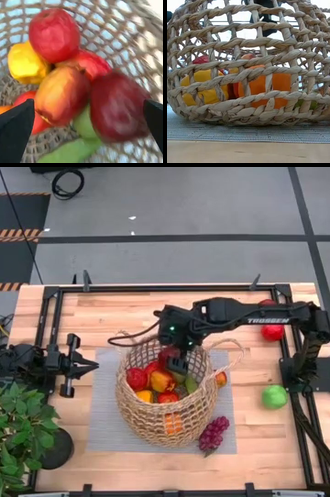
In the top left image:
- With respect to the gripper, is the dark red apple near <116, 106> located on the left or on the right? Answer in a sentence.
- To center on the dark red apple near <116, 106>, the arm must translate right.
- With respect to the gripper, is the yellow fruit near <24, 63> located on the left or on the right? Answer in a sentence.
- To center on the yellow fruit near <24, 63>, the arm must translate left.
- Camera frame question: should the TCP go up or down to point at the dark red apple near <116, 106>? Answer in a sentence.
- For pointing at the dark red apple near <116, 106>, the required shift in the wrist image is down.
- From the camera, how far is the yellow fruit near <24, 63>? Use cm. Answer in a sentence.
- The camera sees the yellow fruit near <24, 63> at a depth of 25.3cm.
